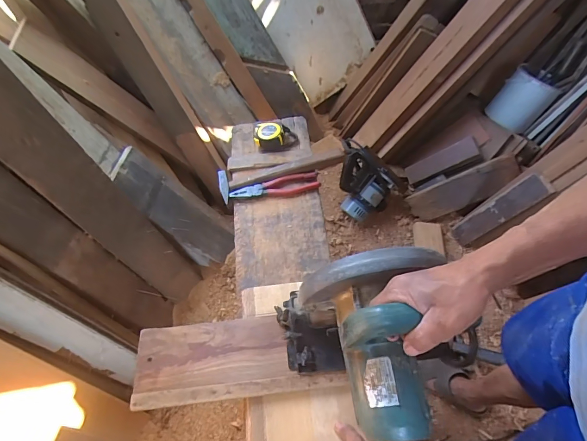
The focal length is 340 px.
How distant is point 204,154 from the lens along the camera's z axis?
108.1cm

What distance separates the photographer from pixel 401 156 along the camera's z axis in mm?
1358

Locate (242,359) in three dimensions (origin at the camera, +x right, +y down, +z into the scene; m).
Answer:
(-0.080, 0.218, 0.538)

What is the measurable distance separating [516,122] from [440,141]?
26.2cm

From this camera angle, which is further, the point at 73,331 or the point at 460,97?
the point at 460,97

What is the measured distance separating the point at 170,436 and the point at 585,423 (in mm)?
856

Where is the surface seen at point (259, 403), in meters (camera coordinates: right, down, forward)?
(-0.051, 0.271, 0.509)

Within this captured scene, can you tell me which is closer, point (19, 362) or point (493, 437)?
point (19, 362)

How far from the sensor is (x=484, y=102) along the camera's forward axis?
1426mm

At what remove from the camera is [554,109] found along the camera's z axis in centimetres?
121.5

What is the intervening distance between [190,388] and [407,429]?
12.32 inches

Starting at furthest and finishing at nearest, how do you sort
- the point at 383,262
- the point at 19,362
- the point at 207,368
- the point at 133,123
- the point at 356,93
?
the point at 356,93 > the point at 133,123 > the point at 19,362 > the point at 207,368 > the point at 383,262

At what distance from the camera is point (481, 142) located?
124.5 centimetres

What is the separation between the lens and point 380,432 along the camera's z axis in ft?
1.29

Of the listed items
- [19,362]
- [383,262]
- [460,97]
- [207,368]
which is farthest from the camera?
[460,97]

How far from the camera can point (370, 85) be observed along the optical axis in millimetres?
1381

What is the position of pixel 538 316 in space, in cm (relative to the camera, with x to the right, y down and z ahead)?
(45.6, 17.8, 63.9)

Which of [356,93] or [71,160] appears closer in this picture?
[71,160]

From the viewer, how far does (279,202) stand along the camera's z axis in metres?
0.72

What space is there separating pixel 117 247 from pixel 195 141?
0.40 meters

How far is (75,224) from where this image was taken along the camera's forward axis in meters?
0.74

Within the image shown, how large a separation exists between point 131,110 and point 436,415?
1.27 meters

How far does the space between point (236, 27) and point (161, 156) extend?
46.2cm
